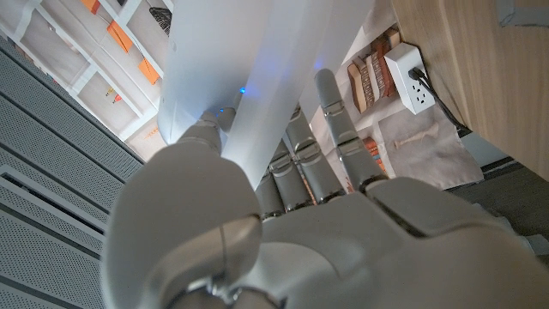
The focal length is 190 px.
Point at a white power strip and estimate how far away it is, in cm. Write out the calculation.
Pixel: (410, 79)
Endpoints: (398, 45), (424, 109)
Apparent size = √((424 - 398)² + (109 - 45)²) = 69 px
True size ≈ 15.0 cm
Depth = focal length × true size / apparent size = 190 × 15.0 / 69 = 41.3 cm
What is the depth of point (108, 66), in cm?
55.2
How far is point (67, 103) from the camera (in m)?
1.204
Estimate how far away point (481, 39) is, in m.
0.240
